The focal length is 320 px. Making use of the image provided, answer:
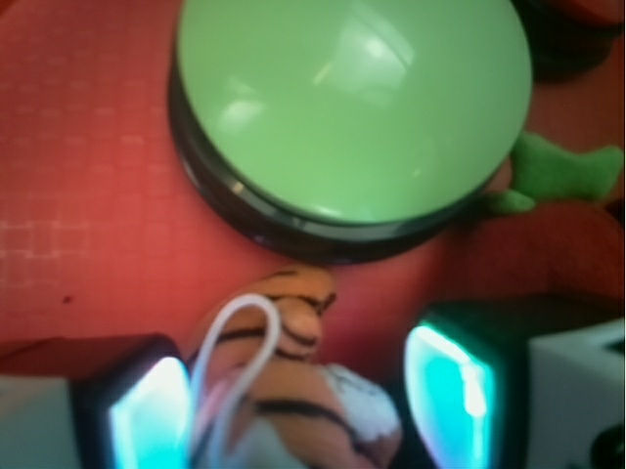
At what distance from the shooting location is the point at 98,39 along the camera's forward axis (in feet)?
0.291

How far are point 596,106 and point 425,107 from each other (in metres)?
0.100

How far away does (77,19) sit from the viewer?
8.8 cm

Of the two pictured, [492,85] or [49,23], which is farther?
[49,23]

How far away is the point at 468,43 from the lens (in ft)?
0.203

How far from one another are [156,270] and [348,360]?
0.060 metres

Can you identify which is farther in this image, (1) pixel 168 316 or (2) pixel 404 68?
(1) pixel 168 316

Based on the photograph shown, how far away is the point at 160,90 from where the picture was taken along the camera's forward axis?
0.090 m

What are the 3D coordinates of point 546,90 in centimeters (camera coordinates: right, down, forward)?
(8.6, -5.2, 10.3)

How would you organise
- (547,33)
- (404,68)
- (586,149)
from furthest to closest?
(586,149)
(547,33)
(404,68)

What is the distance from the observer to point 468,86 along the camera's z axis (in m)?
0.062

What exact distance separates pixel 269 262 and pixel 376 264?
0.030m

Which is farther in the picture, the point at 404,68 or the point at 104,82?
the point at 104,82

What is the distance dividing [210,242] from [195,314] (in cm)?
2.0

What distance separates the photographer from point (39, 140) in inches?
3.39

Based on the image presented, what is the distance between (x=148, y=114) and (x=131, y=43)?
0.91 inches

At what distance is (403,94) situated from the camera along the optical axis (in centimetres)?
6.0

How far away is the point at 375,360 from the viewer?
92 mm

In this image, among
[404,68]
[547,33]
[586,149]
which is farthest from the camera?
[586,149]

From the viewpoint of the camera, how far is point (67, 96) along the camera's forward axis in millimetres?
87

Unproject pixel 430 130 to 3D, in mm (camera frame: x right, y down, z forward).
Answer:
(25, -21, 60)

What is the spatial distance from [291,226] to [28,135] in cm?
8.3

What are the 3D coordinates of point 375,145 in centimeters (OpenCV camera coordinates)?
(1.4, -1.7, 5.9)
